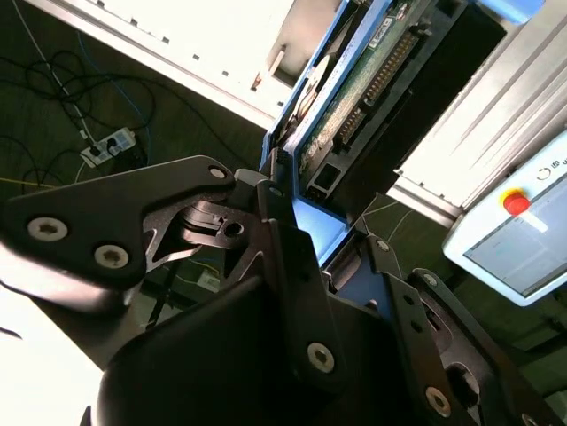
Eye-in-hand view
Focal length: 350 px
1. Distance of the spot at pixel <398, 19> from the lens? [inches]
4.5
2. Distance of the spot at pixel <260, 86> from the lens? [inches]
17.7
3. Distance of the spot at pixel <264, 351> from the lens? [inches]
2.7
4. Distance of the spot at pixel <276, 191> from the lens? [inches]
4.7
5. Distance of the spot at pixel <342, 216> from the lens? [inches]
5.4
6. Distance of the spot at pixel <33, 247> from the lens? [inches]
2.4
